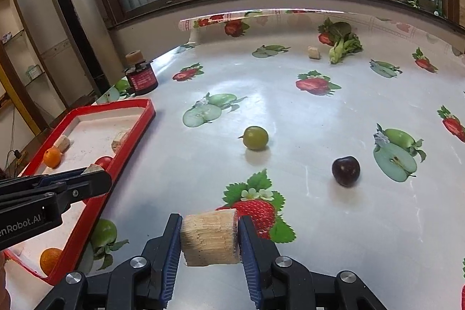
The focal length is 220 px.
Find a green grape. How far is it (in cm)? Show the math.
Position in the image: (255, 138)
Endpoints: (244, 131), (266, 145)
Size in the image = √((266 − 244)² + (145 − 131)²) = 26 px
Actual size ≈ 2.8 cm
Distance from the camera = focal length × actual size ÷ size in the image = 220 × 2.8 ÷ 26 = 23.7 cm
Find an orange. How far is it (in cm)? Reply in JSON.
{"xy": [49, 257], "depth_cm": 16.4}
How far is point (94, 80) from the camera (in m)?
1.730
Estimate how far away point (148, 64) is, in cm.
41.4
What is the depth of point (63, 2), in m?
1.146
